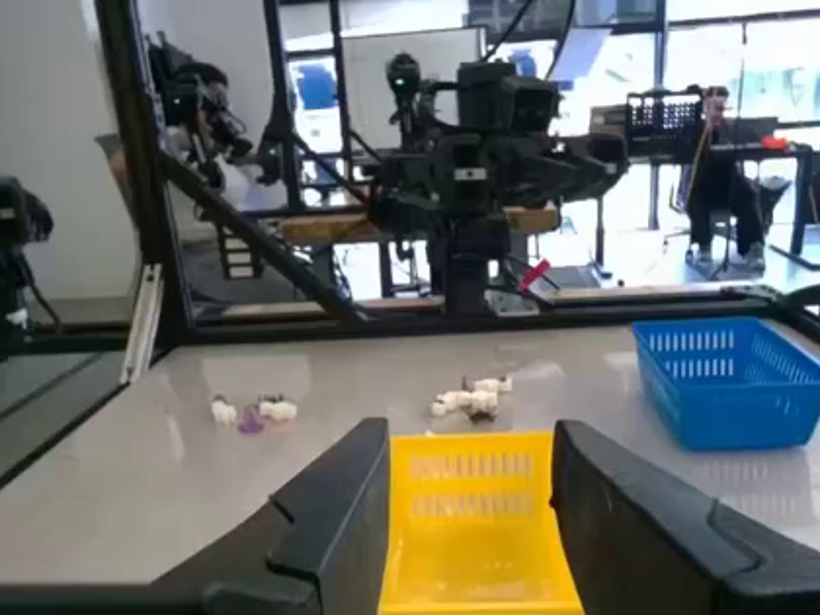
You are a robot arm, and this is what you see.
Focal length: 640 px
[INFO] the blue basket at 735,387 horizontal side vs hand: Right
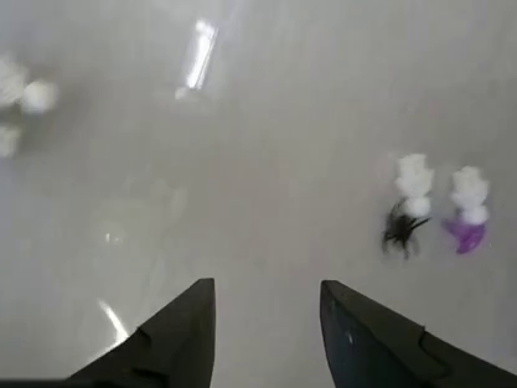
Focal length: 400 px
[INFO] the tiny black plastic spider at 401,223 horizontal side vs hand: Right
